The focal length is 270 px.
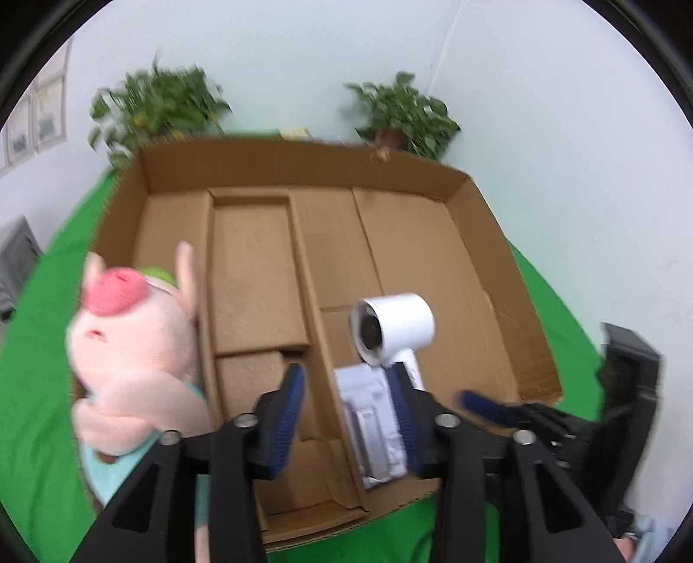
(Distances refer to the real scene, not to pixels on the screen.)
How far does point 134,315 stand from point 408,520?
26.1 cm

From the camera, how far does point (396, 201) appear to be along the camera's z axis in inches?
13.76

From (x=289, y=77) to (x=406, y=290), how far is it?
964 mm

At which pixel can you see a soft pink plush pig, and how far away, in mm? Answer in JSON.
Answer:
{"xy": [129, 346], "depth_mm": 98}

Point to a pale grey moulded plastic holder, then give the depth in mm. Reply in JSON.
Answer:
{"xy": [372, 415], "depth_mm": 201}

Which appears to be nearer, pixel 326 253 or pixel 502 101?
pixel 326 253

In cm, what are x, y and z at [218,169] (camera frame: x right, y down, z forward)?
(-13.9, -14.0, 23.9)

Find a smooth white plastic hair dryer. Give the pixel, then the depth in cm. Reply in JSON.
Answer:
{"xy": [396, 331], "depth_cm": 20.2}

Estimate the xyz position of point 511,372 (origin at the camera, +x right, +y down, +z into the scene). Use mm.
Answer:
(222, 100, 296)

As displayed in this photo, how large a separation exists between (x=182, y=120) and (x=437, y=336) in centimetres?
82.7

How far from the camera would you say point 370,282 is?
27.9 centimetres

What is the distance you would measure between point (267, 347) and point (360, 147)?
24.1cm

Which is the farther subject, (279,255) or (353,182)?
(353,182)

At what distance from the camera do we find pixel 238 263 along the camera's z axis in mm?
192

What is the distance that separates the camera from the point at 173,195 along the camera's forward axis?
0.240 m

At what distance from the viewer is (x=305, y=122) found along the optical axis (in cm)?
89.2

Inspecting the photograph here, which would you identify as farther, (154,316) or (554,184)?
(554,184)

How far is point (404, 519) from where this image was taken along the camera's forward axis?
6.75 inches

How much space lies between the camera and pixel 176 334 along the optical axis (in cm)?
12.1

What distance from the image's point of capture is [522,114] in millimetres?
528
